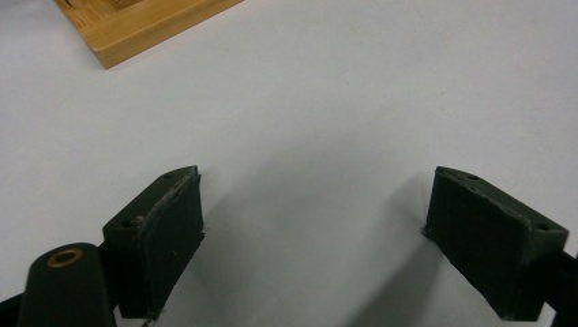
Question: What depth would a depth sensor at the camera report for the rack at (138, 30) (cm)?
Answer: ~13.6 centimetres.

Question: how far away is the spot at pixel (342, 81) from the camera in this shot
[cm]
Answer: ~13.8 centimetres.

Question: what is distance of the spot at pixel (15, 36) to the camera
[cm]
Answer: ~15.0 centimetres.

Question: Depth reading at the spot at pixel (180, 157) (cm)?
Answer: ~12.0 centimetres.

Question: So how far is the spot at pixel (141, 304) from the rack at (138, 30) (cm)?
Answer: ~12.3 centimetres.

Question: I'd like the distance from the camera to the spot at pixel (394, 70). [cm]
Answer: ~14.1 centimetres.

